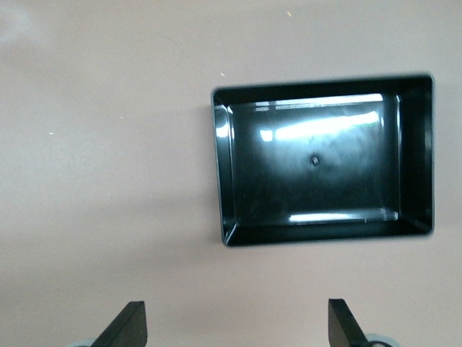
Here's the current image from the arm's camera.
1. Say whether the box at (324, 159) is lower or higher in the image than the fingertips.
Higher.
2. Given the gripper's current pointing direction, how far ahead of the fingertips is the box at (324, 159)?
0.40 meters forward.
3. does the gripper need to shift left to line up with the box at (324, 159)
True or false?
false
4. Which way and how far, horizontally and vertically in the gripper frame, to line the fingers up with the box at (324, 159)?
0.13 meters right; 0.07 meters up.
